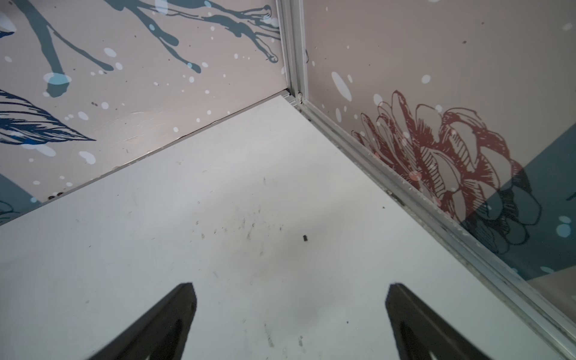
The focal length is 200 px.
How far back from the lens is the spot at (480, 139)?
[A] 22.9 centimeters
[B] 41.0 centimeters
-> [A] 22.9 centimeters
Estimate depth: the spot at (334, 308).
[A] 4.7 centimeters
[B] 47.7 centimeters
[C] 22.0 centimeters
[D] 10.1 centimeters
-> [C] 22.0 centimeters
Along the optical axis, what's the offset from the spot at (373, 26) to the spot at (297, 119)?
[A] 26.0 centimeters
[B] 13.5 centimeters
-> [B] 13.5 centimeters
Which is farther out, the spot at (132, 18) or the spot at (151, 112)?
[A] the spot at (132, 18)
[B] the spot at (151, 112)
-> [B] the spot at (151, 112)
